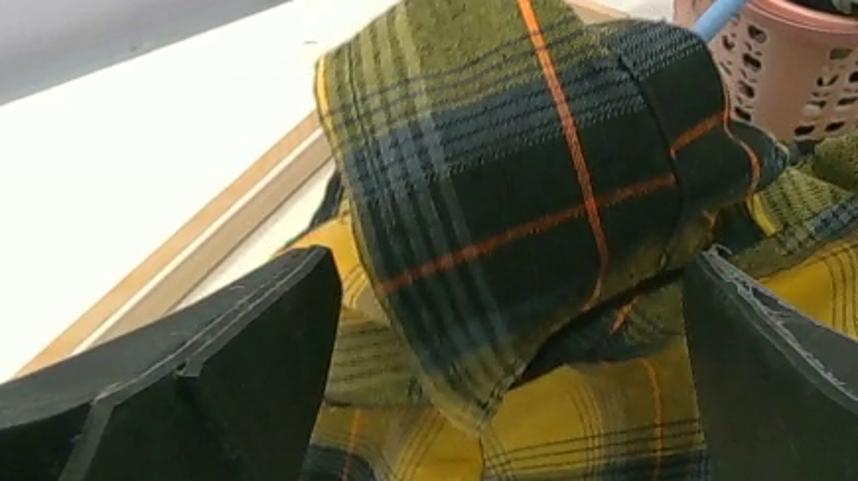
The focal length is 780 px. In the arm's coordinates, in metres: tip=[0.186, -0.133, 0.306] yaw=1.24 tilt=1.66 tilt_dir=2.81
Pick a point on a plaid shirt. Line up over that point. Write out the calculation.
Plaid shirt: pixel (515, 286)
Going straight down, the gripper lands at: (507, 260)
Gap right in the image ~ 0.002 m
Gap up in the image ~ -0.016 m
Image right, in the arm's axes = (cos(yaw), sin(yaw)) = (cos(1.24), sin(1.24)) = (0.325, 0.946)
Image up, in the arm's axes = (-sin(yaw), cos(yaw)) = (-0.946, 0.325)
Move = gap right * image right + gap up * image up = 0.002 * (0.325, 0.946) + (-0.016) * (-0.946, 0.325) = (0.016, -0.003) m
Target = tip + move = (0.186, -0.133) + (0.016, -0.003) = (0.202, -0.136) m
Length of the move = sqrt(0.016**2 + (-0.003)**2) = 0.016 m
Lined up already (within 0.02 m)? 0.016 < 0.02, so yes
